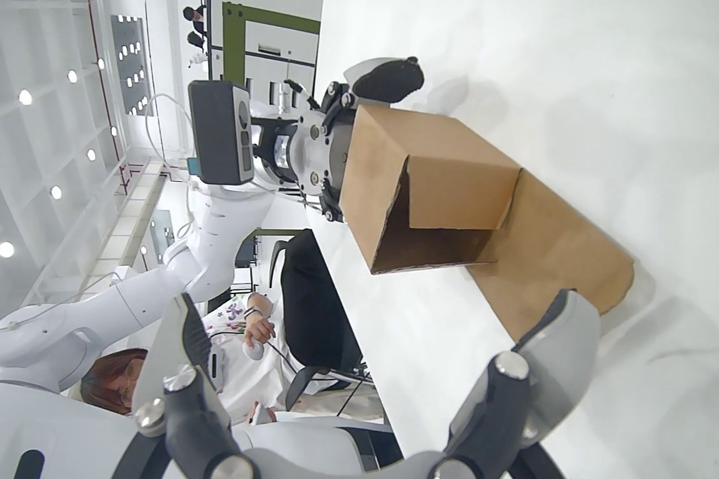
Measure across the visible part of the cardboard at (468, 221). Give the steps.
Actual size ≈ 17.5 cm
Edge pixels: (347, 165), (625, 294)
Size in pixels = √((625 - 347)² + (294 - 165)²) = 306 px
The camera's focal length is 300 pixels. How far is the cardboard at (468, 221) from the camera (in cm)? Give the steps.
Distance = focal length × actual size / size in pixels = 300 × 17.5 / 306 = 17.2 cm
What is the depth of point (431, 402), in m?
0.29
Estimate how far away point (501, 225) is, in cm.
18.5
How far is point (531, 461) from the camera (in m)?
0.08
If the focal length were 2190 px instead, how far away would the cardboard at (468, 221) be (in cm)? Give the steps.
Distance = focal length × actual size / size in pixels = 2190 × 17.5 / 306 = 125.2 cm
